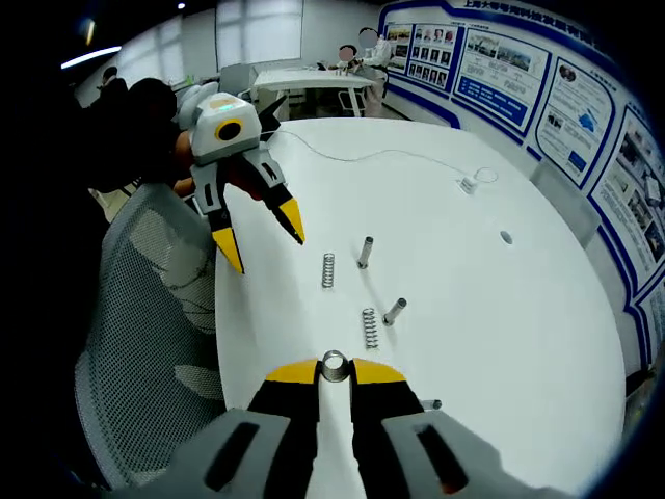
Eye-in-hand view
camera-to-point at (229, 155) distance - 199 millimeters
the point at (388, 327) depth (from camera) - 271 millimeters
the point at (195, 148)/the point at (309, 288) closer to camera - the point at (195, 148)
direct distance the point at (249, 79)–the point at (309, 288) - 2878 millimeters
the point at (249, 79) behind the point at (330, 192) (depth) - 1430 millimeters
